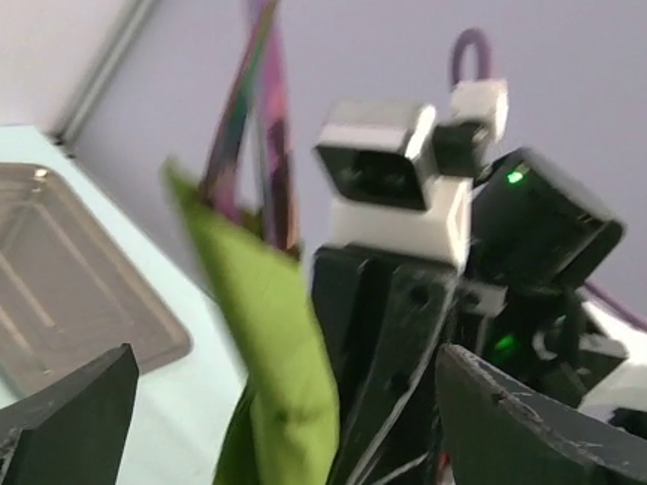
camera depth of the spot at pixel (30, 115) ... 86 cm
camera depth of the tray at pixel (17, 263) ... 65 cm
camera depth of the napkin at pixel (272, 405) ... 15 cm
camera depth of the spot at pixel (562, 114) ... 76 cm
